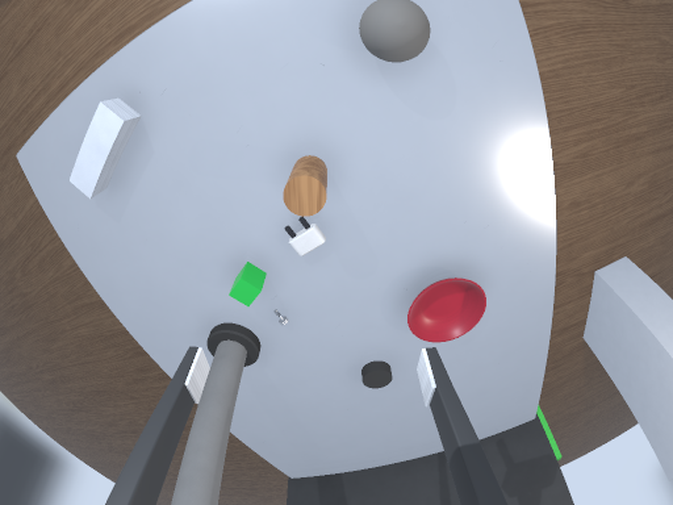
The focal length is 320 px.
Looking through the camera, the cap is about 0.52 meters away.
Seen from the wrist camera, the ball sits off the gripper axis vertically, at 0.15 meters up.
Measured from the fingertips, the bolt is 0.36 meters away.
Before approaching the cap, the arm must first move 0.08 meters to the right and 0.35 meters down.
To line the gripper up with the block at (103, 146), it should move 0.27 meters to the left and 0.05 meters up.
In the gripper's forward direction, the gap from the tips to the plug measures 0.27 meters.
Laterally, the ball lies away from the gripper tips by 0.06 meters to the right.
